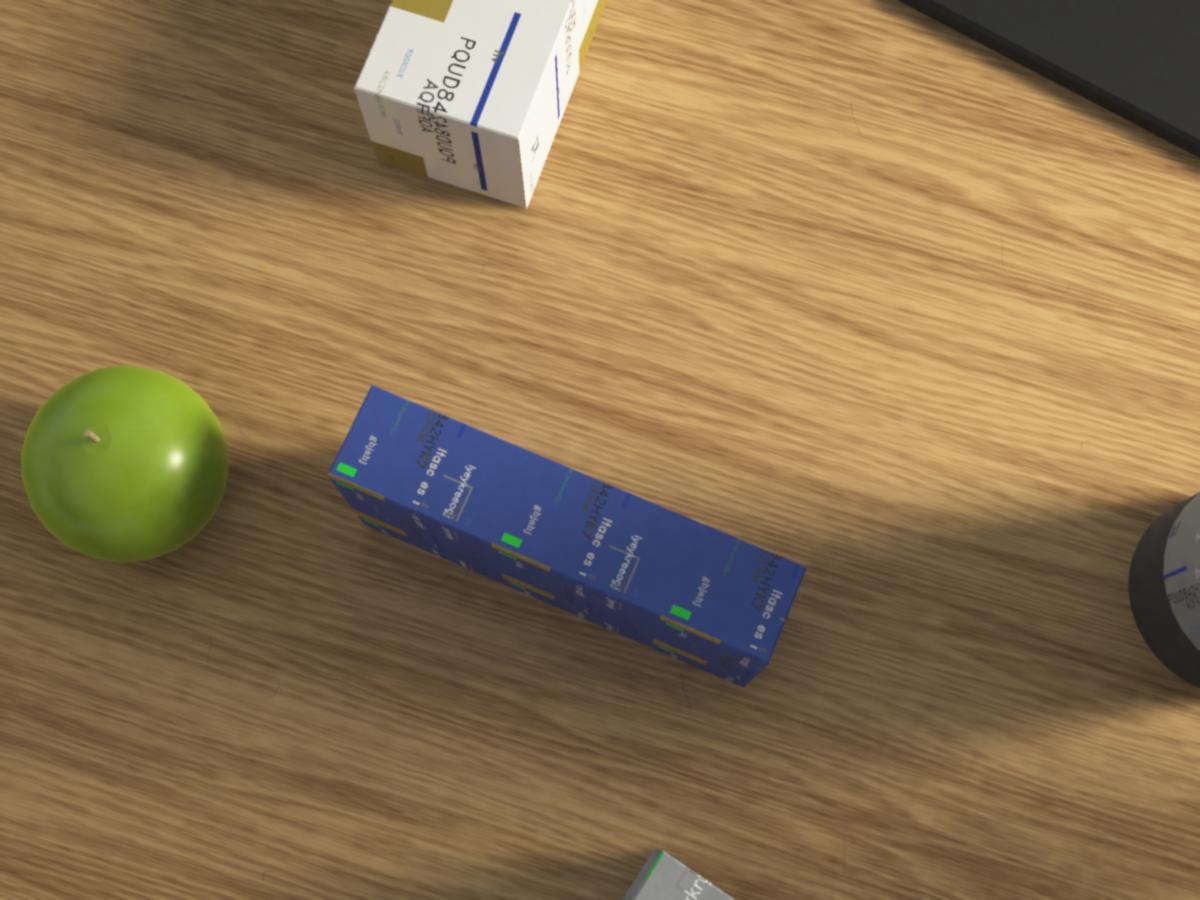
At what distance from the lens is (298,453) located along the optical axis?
63.3 centimetres

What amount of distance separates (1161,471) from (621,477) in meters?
0.239

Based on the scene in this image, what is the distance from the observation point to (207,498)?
581mm

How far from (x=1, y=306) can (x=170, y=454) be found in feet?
0.493

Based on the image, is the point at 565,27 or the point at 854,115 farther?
the point at 854,115

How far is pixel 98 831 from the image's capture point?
59.1cm

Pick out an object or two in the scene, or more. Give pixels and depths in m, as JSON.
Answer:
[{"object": "box", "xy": [565, 537], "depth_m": 0.531}]

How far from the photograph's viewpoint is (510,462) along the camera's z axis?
0.538m

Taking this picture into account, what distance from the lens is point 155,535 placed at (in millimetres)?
570

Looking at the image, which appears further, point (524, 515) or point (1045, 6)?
point (1045, 6)

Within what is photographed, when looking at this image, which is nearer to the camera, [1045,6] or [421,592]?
[421,592]

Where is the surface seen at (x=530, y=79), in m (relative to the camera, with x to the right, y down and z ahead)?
(-0.029, -0.156, 0.603)

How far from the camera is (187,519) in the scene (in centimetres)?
57.6

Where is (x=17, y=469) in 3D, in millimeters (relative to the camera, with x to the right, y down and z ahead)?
(-257, 9, 630)

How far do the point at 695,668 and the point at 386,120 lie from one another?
0.892ft

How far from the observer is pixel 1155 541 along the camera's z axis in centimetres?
59.8

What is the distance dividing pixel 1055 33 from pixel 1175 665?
0.297 m

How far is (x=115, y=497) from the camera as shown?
1.824 ft
